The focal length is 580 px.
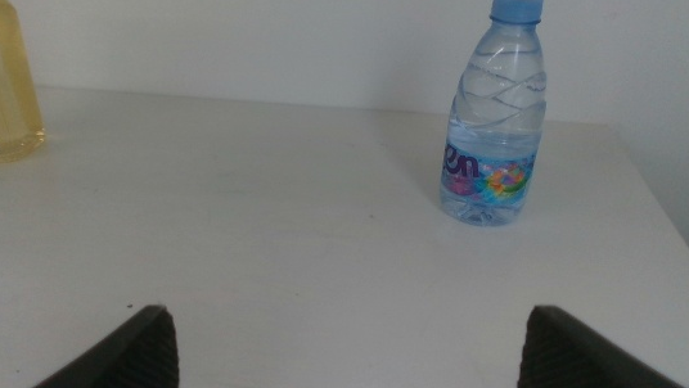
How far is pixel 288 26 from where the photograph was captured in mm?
598

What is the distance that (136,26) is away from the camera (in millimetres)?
618

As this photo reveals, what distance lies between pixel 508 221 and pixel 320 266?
0.485 feet

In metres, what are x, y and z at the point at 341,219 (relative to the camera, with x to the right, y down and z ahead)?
(-0.003, 0.019, 0.446)

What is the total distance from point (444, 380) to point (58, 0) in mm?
560

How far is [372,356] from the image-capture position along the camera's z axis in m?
0.327

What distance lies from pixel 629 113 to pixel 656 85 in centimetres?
3.6

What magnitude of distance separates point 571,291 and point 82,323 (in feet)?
0.996

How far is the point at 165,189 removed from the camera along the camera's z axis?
1.553 feet

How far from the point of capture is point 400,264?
1.319 ft

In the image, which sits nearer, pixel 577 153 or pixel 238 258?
pixel 238 258

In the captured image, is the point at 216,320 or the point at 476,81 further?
the point at 476,81

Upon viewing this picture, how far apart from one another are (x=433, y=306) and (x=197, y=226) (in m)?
0.183

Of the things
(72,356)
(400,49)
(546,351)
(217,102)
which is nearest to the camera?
(546,351)

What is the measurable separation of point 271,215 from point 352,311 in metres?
0.122

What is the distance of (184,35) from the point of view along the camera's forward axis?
617mm

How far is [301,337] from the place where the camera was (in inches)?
13.31

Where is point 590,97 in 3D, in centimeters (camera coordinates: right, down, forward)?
(24.8, -9.8, 60.0)

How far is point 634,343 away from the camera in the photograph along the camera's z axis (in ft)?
1.129

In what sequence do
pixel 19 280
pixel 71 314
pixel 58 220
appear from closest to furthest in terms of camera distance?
pixel 71 314 < pixel 19 280 < pixel 58 220

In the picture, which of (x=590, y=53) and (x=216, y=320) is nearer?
(x=216, y=320)

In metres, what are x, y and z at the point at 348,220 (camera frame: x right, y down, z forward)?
(0.003, 0.020, 0.445)

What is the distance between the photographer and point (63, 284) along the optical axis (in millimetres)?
368
